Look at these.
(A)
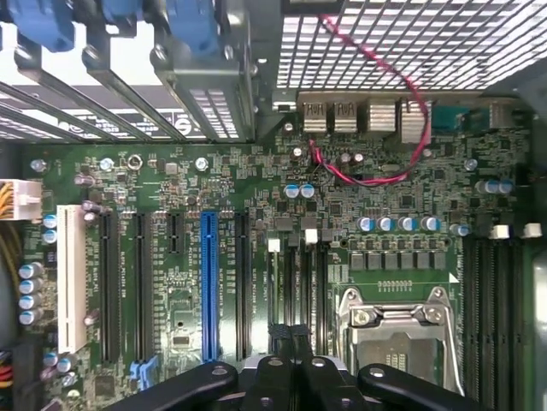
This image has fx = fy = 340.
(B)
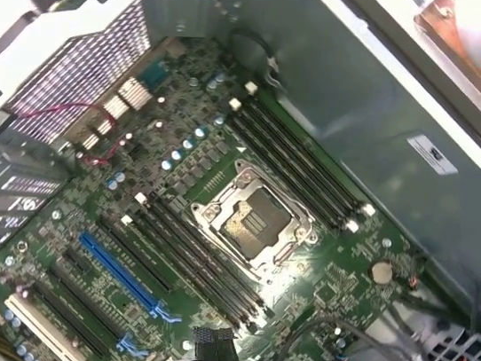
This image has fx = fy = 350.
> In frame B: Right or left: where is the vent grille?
left
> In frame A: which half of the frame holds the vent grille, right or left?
right
